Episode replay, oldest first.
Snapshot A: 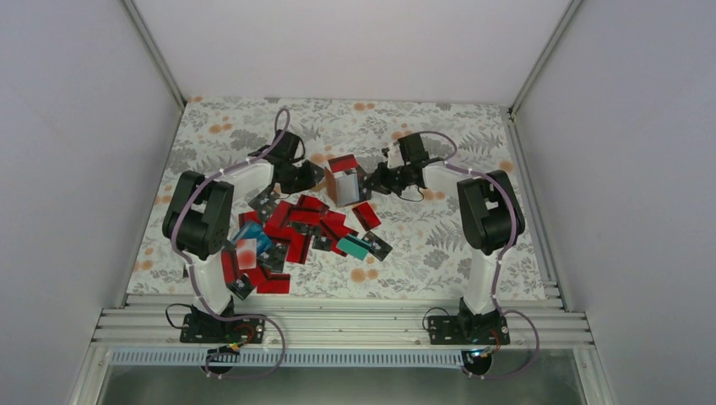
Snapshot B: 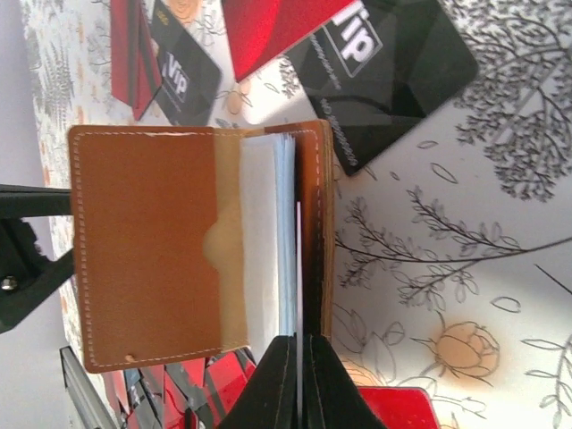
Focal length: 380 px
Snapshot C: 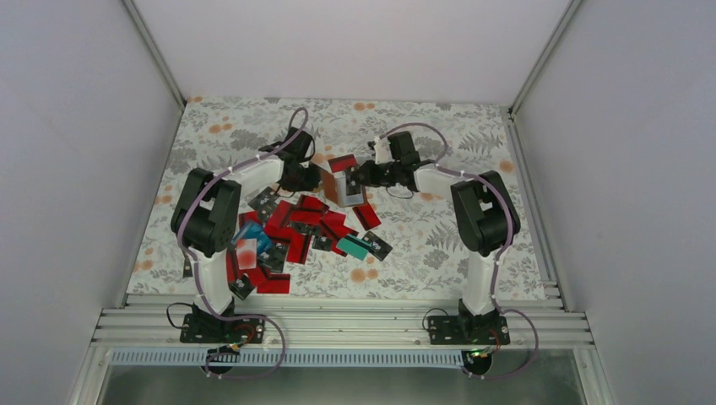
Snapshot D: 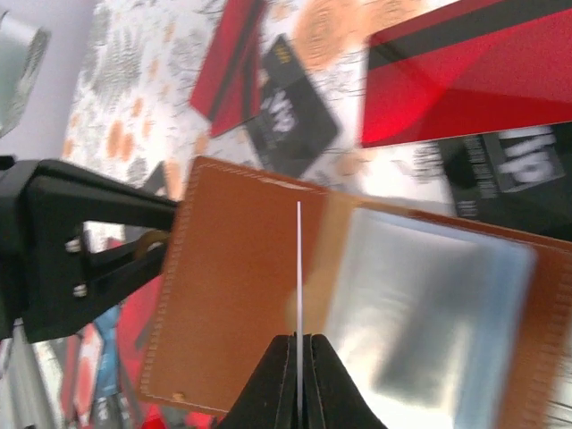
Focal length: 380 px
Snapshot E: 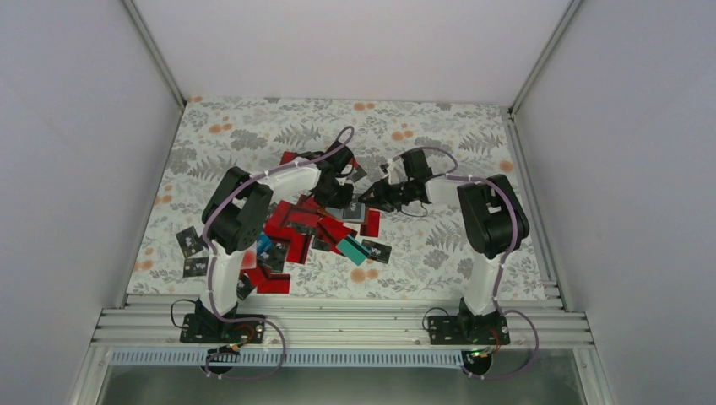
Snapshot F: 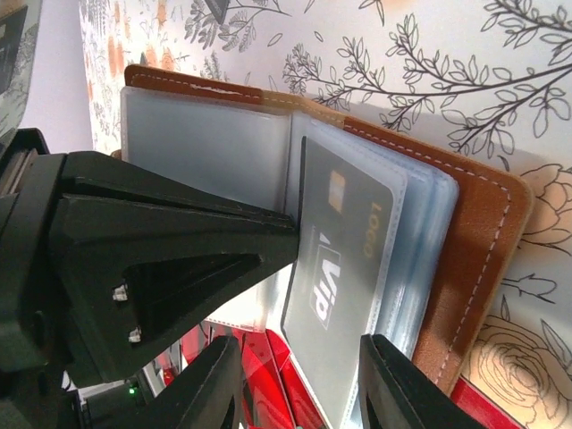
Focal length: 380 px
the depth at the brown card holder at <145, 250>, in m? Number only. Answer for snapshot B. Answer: 0.163
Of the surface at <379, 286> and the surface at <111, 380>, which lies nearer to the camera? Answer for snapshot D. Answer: surface at <379, 286>
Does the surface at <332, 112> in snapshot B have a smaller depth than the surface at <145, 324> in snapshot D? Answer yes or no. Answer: Yes.
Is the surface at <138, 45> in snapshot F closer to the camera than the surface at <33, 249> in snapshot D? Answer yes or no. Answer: No.
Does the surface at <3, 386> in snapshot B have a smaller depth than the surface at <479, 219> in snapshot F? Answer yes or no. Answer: No.
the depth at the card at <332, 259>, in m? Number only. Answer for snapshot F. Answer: 0.121
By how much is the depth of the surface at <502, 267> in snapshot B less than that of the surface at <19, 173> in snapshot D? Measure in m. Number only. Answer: 0.064
